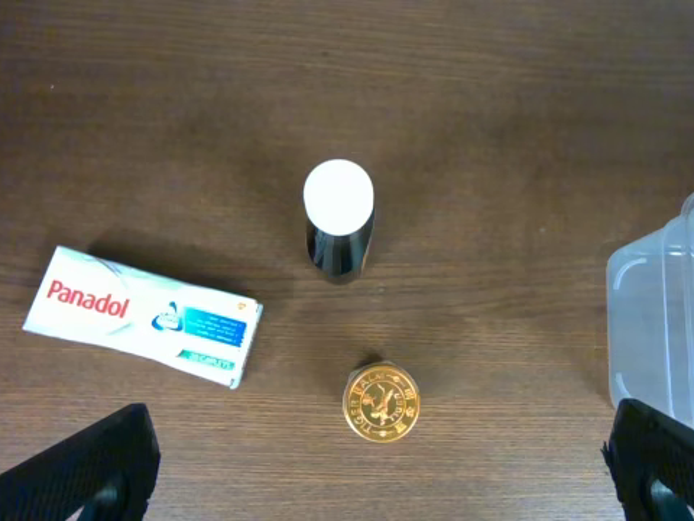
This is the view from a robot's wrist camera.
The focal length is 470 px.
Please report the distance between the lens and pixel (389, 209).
Its depth is about 31.6 cm.
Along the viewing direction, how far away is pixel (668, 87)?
The depth is 33.0 cm.
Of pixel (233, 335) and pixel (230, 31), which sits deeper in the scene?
Pixel (230, 31) is more distant.
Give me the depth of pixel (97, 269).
About 27.9 cm.
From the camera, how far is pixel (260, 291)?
30.6 cm or so.
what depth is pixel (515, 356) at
29.5 cm from the camera.
